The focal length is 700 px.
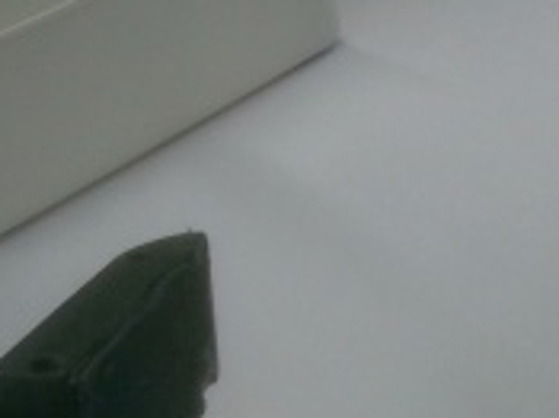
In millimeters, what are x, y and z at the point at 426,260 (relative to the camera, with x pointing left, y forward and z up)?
(-63, 290, -22)

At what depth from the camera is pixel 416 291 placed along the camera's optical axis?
0.913ft

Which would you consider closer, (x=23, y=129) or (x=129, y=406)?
(x=129, y=406)

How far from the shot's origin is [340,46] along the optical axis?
451 millimetres

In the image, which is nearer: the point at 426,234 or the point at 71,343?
the point at 71,343

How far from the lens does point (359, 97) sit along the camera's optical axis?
1.313 feet

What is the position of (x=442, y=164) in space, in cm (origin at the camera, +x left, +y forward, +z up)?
(-8.0, 33.5, 2.2)

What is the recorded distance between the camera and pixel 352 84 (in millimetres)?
414

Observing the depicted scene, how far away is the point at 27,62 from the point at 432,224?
0.21 meters

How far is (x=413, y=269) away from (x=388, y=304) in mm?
20

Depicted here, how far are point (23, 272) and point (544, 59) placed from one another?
296 millimetres

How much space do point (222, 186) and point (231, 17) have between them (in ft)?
0.33

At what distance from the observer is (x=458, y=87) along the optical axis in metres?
0.38

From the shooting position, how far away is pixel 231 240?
1.107 feet

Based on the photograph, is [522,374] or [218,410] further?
[218,410]

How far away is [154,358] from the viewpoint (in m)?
0.08

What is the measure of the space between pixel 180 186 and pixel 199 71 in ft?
0.23

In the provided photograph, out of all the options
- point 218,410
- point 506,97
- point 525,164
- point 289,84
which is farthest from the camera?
point 289,84

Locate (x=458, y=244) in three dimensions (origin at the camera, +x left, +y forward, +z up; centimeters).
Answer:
(-7.7, 29.1, -1.5)

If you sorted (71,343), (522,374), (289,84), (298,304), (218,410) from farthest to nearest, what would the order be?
(289,84), (298,304), (218,410), (522,374), (71,343)

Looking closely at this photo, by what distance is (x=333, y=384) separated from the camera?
258 mm

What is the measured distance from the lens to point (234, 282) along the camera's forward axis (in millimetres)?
315

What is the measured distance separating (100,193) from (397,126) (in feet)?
0.54
